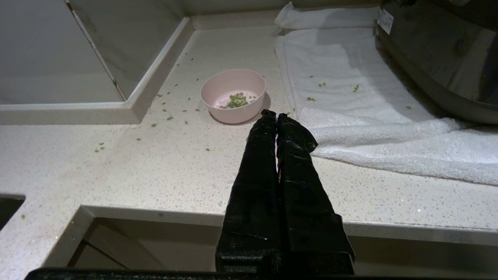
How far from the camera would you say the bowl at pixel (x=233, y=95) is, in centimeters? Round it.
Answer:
It's roughly 51 cm from the lens.
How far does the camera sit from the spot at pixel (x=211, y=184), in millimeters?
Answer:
Approximately 375 mm.
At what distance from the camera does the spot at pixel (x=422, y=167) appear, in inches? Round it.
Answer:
About 13 in from the camera.
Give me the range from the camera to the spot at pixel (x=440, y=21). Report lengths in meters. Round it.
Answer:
Roughly 0.34 m from the viewpoint.
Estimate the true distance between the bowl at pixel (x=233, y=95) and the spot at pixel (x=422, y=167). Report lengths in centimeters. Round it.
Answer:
34 cm or so.
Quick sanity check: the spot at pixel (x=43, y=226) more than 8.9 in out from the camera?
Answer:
Yes
